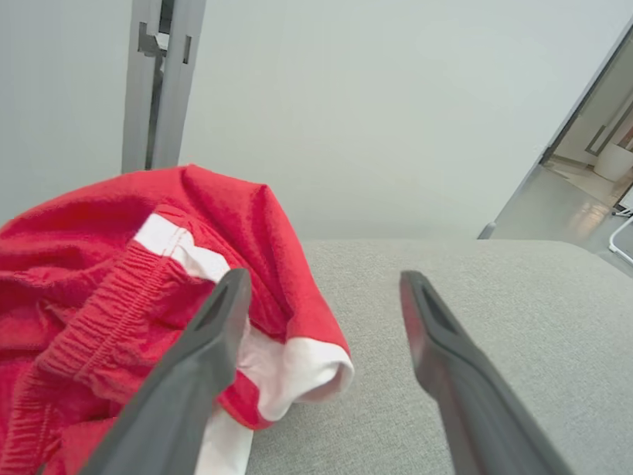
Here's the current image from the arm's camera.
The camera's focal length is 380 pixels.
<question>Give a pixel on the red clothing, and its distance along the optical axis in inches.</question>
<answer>column 71, row 335, 5.3 inches</answer>
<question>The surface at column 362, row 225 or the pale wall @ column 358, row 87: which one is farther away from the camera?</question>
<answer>My answer is the surface at column 362, row 225.</answer>
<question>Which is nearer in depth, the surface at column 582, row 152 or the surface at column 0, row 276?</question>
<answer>I'd say the surface at column 0, row 276.</answer>
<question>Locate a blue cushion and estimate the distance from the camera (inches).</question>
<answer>This image doesn't seem to have a blue cushion in it.</answer>
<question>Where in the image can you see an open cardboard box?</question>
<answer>I can't tell, because I don't see any open cardboard box.</answer>
